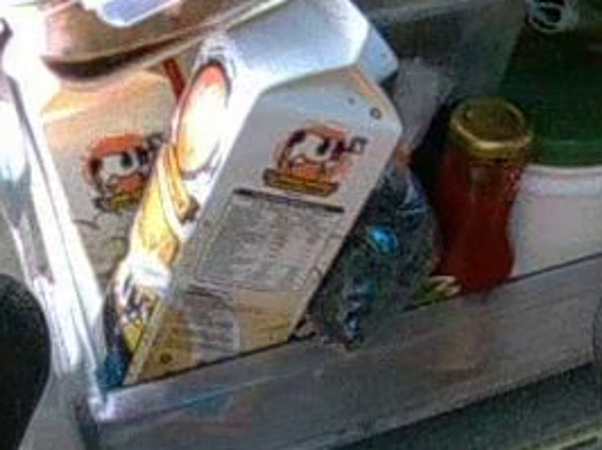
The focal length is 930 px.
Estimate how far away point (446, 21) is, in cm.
41.1
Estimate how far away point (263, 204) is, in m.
0.372
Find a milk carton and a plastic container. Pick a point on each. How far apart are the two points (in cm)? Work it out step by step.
Milk carton: at (274, 157), depth ≈ 35.8 cm
Plastic container: at (596, 111), depth ≈ 43.2 cm
Difference across the image ≈ 15.5 cm
Depth difference = 43.2 - 35.8 = 7.4 cm
Total distance = √(difference across the image² + depth difference²) = √(15.5² + 7.4²) = 17.2 cm
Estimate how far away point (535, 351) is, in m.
0.497
